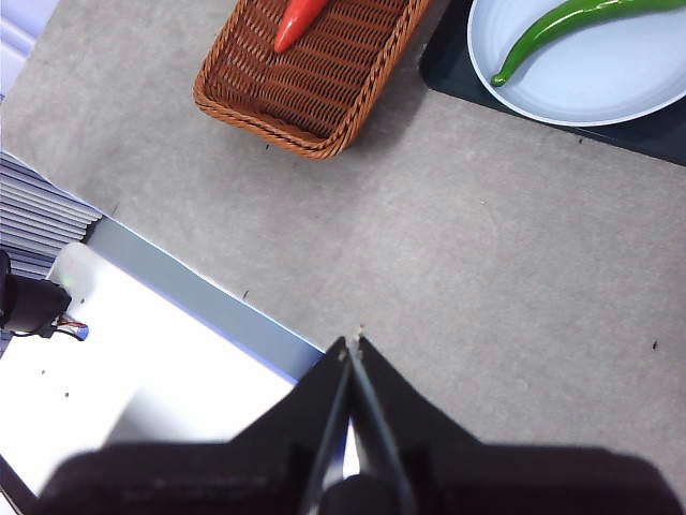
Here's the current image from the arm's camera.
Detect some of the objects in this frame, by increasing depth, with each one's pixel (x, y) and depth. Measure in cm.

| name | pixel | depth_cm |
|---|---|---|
| light blue plate | [617, 71] | 38.3 |
| black tray | [446, 67] | 44.6 |
| brown wicker basket | [312, 99] | 48.5 |

